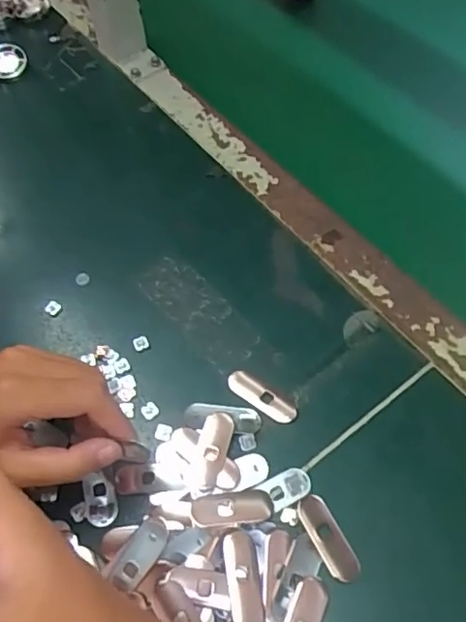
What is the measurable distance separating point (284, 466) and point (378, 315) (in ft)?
0.433

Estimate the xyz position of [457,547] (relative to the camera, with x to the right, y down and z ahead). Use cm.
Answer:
(13.0, 13.7, 32.8)

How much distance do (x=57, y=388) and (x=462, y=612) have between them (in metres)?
0.253

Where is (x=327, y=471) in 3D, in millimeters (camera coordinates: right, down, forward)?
(59, 100, 352)

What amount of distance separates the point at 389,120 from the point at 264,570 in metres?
0.428

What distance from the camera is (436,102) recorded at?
1.794ft

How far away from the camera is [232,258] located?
0.434 metres

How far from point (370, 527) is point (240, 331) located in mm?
153

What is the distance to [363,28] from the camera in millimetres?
572

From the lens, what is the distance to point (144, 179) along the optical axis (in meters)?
0.490

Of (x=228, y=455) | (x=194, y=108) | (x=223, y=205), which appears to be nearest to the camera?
(x=228, y=455)

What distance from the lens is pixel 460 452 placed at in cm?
35.2

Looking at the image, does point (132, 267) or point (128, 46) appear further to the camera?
point (128, 46)

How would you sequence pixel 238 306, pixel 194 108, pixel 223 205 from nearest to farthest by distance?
pixel 238 306
pixel 223 205
pixel 194 108

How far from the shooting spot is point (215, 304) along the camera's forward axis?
41.6 cm

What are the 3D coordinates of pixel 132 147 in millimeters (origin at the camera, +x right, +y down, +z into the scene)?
(-92, -149, 504)

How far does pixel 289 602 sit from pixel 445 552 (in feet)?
0.310

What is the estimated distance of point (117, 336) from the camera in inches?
15.97

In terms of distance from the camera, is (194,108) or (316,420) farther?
(194,108)

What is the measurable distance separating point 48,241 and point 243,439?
24.0 centimetres

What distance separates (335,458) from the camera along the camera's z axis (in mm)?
356

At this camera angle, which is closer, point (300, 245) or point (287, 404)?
point (287, 404)

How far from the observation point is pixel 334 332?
0.401m
